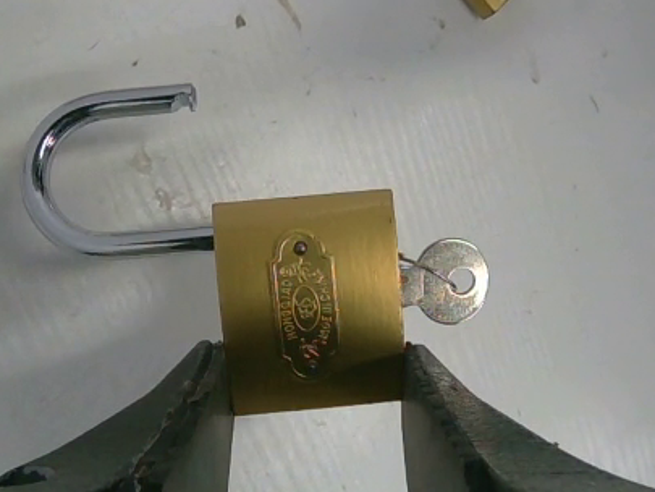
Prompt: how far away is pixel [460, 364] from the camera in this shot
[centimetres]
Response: 22.5

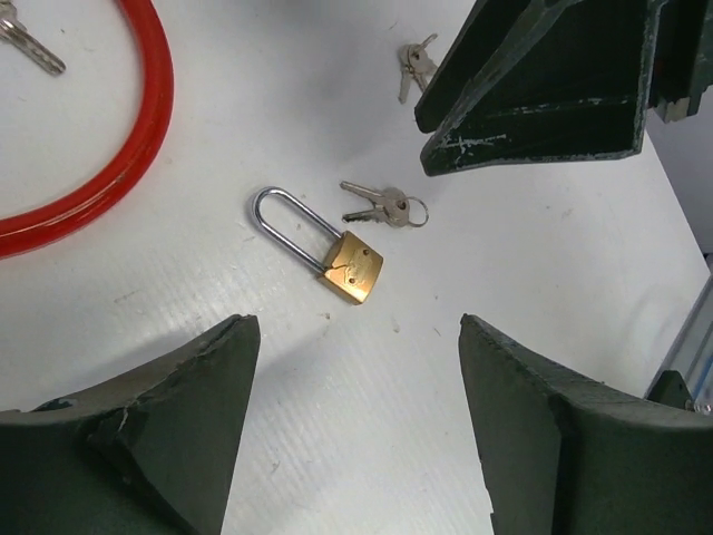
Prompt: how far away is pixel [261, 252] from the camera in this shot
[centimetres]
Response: 20.9

